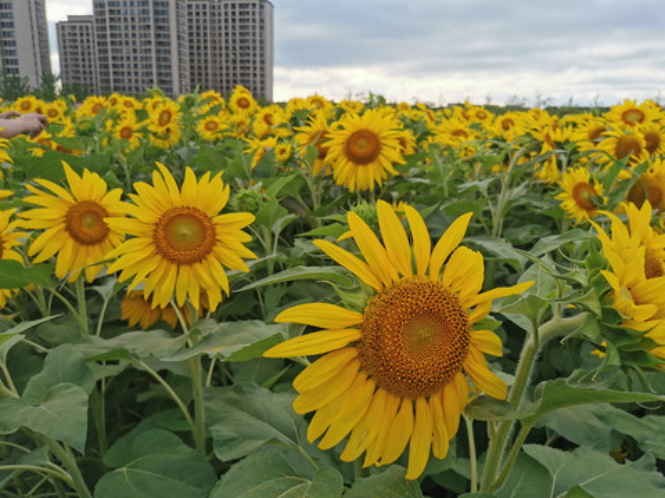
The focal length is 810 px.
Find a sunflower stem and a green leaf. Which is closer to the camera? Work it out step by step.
Sunflower stem: at (520, 392), depth ≈ 78.9 cm
Green leaf: at (234, 340), depth ≈ 89.0 cm
Compare the depths: 78.9 < 89.0
Closer: sunflower stem
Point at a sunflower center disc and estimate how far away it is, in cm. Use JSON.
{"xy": [413, 338], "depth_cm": 71.8}
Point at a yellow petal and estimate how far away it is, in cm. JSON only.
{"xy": [313, 343], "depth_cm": 70.8}
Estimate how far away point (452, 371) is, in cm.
72.8
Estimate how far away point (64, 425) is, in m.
0.831
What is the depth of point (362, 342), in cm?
72.4
